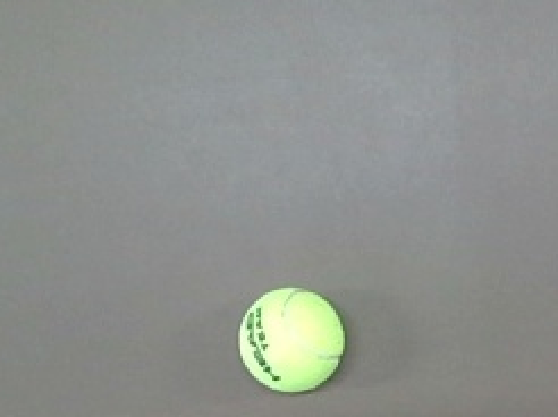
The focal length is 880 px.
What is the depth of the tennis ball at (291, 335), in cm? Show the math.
Actual size ≈ 6.5 cm
Edges: (291, 288), (291, 393)
Apparent size = 393 − 288 = 105 px
Depth = focal length × actual size ÷ apparent size = 880 × 6.5 ÷ 105 = 54.5 cm
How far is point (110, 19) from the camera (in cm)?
57.0
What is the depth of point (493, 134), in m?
0.59
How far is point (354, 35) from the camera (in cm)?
57.6
